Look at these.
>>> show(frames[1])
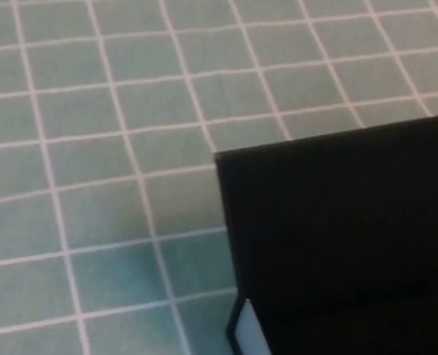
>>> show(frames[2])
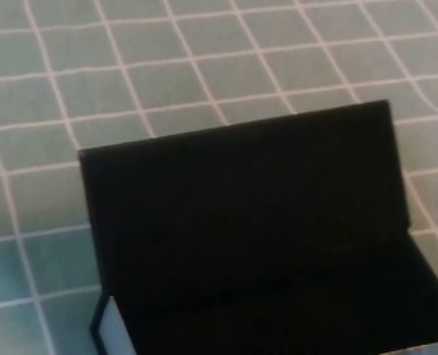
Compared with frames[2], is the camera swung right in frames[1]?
No.
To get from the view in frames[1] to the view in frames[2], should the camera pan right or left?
Right.
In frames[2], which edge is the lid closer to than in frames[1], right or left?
Left.
